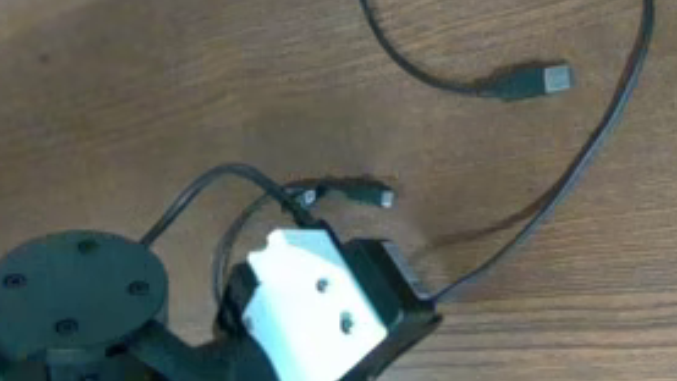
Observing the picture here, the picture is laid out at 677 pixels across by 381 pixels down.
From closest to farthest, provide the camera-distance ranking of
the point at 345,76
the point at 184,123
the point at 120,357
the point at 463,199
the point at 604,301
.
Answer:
the point at 120,357, the point at 604,301, the point at 463,199, the point at 345,76, the point at 184,123

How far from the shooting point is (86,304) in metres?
0.281

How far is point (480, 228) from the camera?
1.411 ft

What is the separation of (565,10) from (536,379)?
0.196 meters

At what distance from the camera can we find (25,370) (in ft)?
0.861

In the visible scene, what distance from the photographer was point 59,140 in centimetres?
61.5

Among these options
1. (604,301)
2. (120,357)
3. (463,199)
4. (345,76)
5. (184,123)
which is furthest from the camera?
(184,123)

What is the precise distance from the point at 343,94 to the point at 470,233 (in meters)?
0.114

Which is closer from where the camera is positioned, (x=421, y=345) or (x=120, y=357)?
(x=120, y=357)

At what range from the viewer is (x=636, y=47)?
37.8 cm

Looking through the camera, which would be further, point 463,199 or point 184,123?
point 184,123

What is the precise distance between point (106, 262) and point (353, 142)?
0.206 metres

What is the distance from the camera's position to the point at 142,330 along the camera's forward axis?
0.924 feet

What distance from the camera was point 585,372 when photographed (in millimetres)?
400

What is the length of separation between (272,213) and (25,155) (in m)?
0.232

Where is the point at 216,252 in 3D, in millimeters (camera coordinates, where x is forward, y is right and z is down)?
(537, -77, 41)

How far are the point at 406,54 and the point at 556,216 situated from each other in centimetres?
12.6

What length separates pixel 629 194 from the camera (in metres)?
0.383

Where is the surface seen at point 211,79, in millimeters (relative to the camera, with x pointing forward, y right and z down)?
(532, -79, -71)

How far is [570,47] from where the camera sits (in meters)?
0.397

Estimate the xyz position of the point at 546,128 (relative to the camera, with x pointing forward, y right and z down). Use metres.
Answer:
(0.406, 0.109, -0.033)
